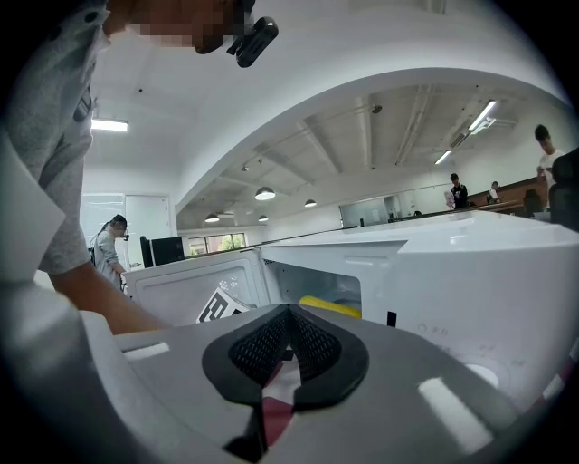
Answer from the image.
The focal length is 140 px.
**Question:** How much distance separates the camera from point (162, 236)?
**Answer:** About 2.22m

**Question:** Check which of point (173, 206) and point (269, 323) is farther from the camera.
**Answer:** Point (173, 206)

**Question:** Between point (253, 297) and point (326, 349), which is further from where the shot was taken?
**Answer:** Point (253, 297)

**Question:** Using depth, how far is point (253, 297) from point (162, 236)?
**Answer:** About 3.16m

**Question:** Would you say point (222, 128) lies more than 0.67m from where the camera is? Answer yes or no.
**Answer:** Yes

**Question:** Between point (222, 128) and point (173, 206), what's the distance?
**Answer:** About 2.03m

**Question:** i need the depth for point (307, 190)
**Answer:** About 5.73m

